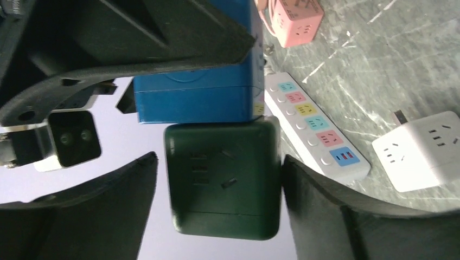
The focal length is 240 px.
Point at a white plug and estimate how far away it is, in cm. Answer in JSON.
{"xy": [417, 150], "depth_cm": 20.1}
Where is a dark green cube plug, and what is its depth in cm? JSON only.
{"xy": [224, 158], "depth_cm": 10.8}
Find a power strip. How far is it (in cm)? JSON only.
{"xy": [330, 154], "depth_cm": 36.6}
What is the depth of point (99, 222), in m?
0.08
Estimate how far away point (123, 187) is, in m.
0.10
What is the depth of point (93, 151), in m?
0.19
